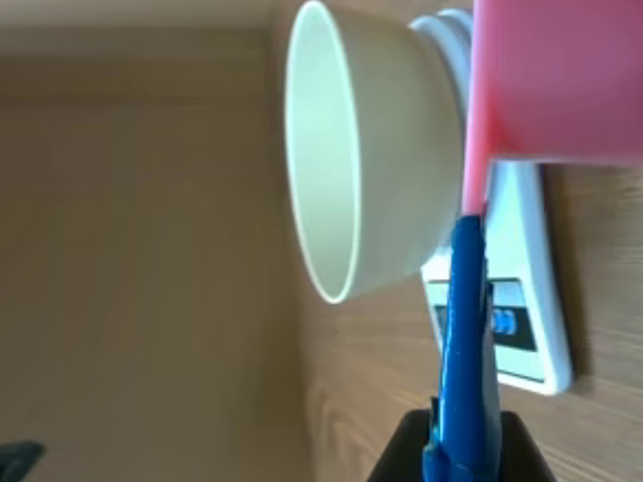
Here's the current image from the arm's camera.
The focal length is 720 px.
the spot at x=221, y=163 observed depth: 114.9 cm.
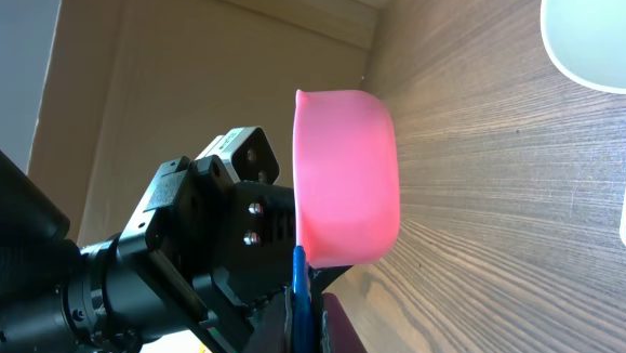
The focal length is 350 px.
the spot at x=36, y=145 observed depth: 77.3 cm.
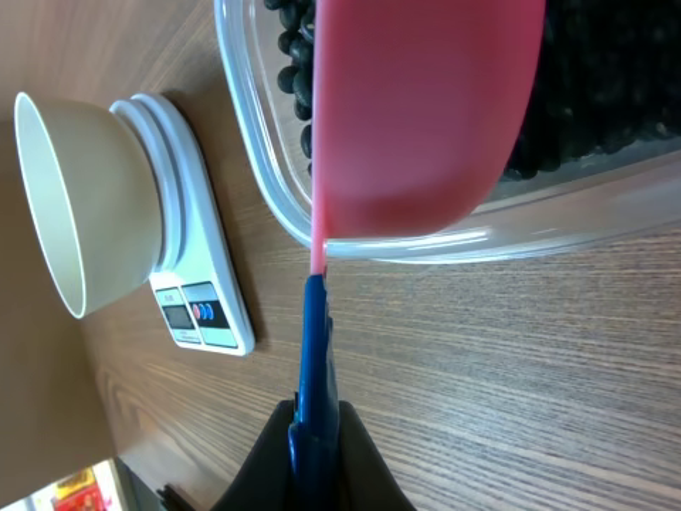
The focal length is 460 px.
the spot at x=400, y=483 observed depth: 26.0 cm.
